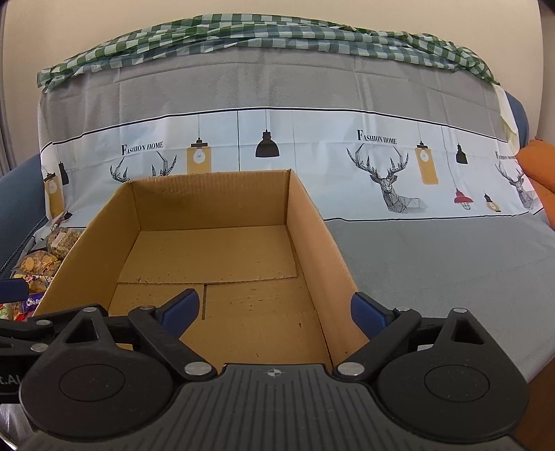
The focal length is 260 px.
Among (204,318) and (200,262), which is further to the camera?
(200,262)

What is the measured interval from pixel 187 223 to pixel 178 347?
0.39m

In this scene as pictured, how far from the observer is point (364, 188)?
1.974 ft

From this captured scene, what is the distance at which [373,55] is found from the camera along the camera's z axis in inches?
22.56

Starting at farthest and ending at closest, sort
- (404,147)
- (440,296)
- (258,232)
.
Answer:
(404,147)
(258,232)
(440,296)

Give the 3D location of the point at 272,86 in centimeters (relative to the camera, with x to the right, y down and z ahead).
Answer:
(-0.6, -36.3, 57.3)

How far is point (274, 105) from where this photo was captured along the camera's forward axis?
58.6cm

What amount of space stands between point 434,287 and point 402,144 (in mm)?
440

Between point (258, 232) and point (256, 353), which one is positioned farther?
point (258, 232)

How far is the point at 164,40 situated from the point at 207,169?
1.214 ft

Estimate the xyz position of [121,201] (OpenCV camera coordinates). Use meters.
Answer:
(-0.239, -0.049, 0.352)

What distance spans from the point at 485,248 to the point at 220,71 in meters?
0.75

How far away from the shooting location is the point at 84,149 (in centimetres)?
53.8

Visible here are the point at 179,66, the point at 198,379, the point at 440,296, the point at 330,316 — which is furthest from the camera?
the point at 179,66

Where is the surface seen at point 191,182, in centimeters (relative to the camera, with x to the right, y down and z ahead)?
(-13.1, -7.8, 39.1)

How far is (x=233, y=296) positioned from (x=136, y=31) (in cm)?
81.1

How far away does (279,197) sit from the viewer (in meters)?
0.43

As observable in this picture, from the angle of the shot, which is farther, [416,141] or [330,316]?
[416,141]

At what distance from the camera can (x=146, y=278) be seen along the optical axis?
34.0cm

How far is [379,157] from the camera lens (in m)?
0.62

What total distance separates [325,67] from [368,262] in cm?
51.2

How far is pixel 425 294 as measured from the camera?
0.34 meters

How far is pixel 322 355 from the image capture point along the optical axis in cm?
24.8
